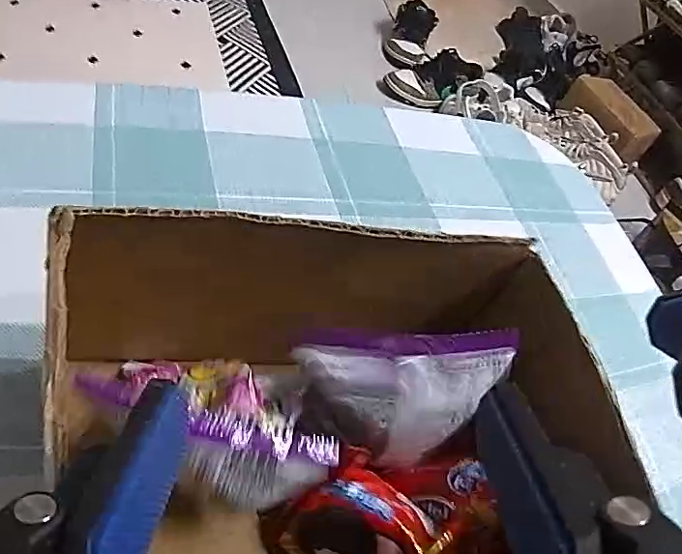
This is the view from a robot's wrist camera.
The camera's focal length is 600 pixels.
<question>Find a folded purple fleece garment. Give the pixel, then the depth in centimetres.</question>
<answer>can't see any folded purple fleece garment</answer>
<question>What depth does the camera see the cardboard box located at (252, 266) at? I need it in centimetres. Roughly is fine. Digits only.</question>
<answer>25</answer>
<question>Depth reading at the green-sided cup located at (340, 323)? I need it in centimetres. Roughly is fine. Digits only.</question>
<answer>not in frame</answer>
